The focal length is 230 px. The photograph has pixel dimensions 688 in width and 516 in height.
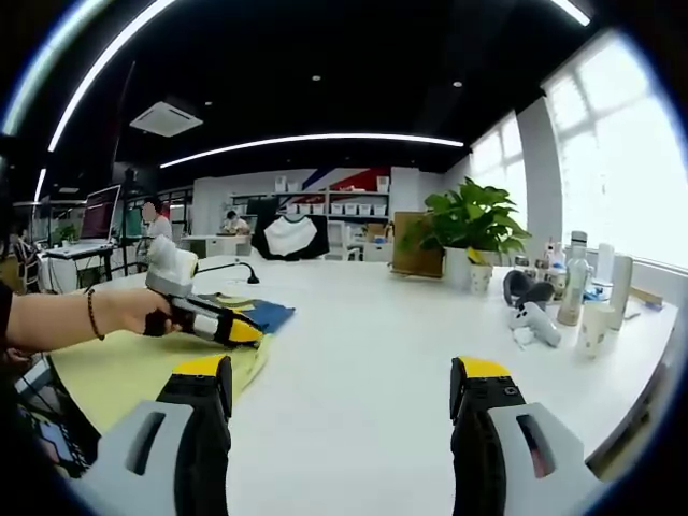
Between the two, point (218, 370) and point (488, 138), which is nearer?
point (218, 370)

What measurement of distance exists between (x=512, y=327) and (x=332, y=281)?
21.34 inches

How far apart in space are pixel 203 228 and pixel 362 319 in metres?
6.158

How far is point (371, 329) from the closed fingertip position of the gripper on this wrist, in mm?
260

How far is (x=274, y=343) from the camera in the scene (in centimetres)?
30.9

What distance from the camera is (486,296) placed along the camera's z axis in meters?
0.558

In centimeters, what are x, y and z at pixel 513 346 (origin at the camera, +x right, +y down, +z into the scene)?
(28.0, 14.5, 26.9)

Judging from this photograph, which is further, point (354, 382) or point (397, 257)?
point (397, 257)

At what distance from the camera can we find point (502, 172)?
2498 millimetres

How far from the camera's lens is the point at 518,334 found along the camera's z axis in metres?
0.286

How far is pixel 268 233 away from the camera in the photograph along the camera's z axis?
1307 mm

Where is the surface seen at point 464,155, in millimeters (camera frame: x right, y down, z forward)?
(2503, -2067, 3758)

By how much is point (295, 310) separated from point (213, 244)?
3.461m

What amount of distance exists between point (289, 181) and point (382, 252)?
132.75 inches

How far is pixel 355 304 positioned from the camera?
1.660 feet

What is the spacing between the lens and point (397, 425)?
6.25 inches

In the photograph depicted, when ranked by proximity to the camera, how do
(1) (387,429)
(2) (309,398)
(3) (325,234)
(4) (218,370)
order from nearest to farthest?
1. (4) (218,370)
2. (1) (387,429)
3. (2) (309,398)
4. (3) (325,234)

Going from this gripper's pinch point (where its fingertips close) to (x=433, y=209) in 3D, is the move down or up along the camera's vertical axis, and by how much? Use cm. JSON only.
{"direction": "up", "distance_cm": 22.1}

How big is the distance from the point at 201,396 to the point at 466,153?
16.066 feet

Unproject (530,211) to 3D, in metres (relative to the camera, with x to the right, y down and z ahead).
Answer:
(2.182, -0.534, 1.896)

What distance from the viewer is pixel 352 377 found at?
237 mm

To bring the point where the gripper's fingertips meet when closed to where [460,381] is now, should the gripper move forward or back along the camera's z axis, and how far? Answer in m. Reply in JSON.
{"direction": "back", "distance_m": 0.047}

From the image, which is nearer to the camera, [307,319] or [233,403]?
[233,403]

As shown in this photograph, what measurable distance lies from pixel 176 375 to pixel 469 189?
29.15 inches

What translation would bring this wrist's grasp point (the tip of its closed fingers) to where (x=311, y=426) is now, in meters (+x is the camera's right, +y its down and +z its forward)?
(-0.038, 0.093, 0.031)

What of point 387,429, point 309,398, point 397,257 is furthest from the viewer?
point 397,257

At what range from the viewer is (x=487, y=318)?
39.8 centimetres
